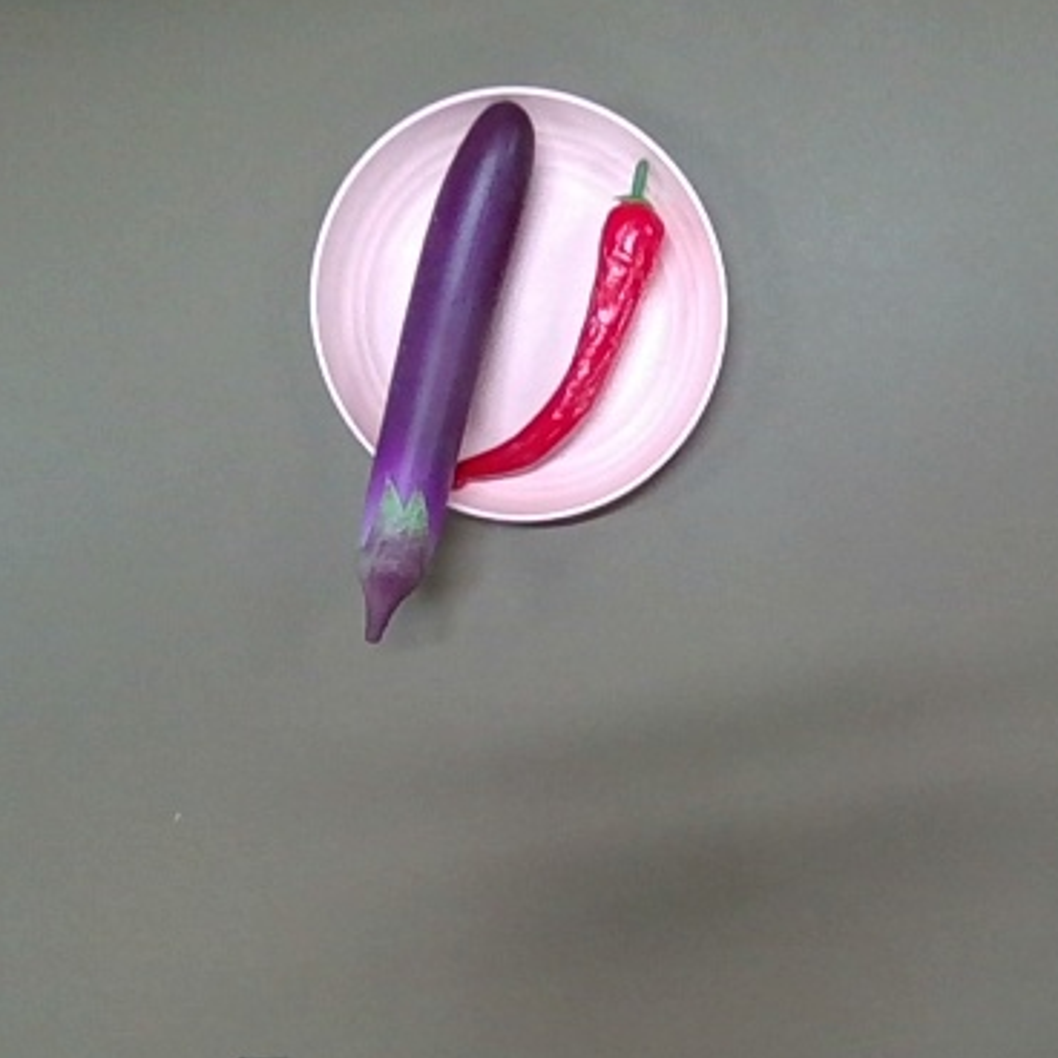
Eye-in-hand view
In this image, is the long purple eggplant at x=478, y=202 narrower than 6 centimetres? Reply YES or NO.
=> YES
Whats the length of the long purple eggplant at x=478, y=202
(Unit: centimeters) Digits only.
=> 25.2
